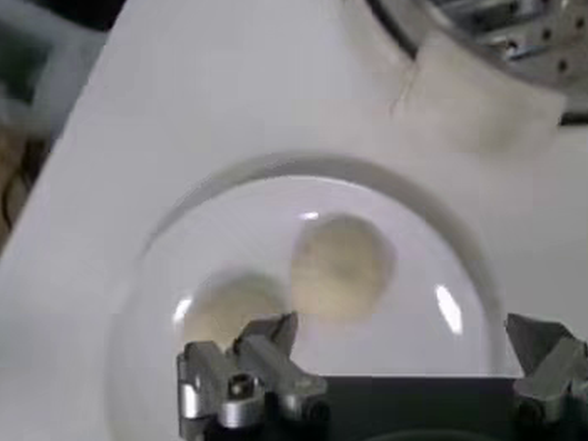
Distance from the plate at pixel [406, 247] to point [377, 143] (cm)? No need to be exact. Number only. Answer: 9
How far does the camera sit from point [394, 124] (cm)? No need to be exact. Number only. Answer: 47
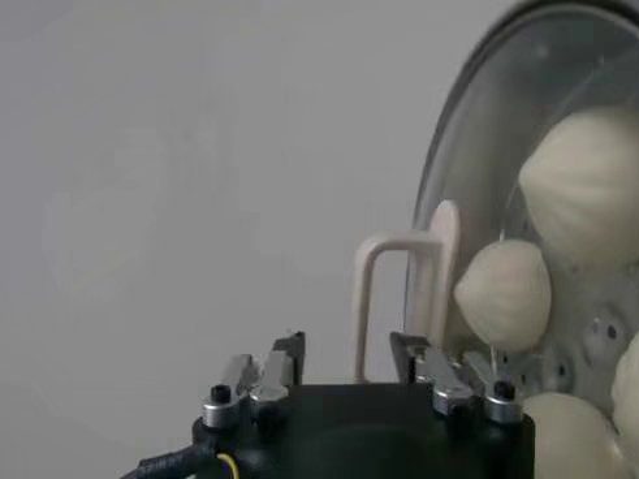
Distance from point [35, 129] to the lid at pixel [492, 156] (cm)? No need to be exact. Number only. Answer: 51
How far does the camera sit from the lid at pixel [492, 156] (cm)? No need to be exact. Number only. Answer: 29
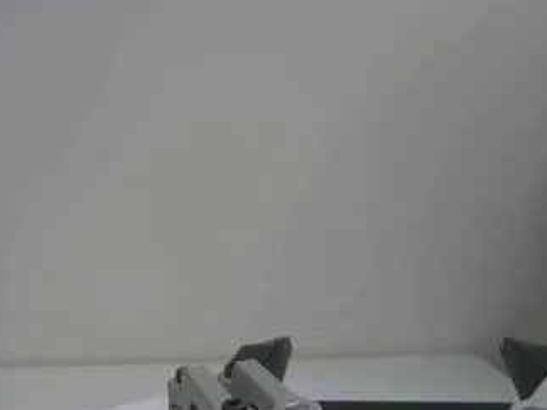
Distance from point [471, 144] to point [409, 385] (cm)? No need to be exact. Number only. Answer: 32
How far does the camera sit from point [460, 39] (cm)? No need to be exact. Number only. Answer: 69
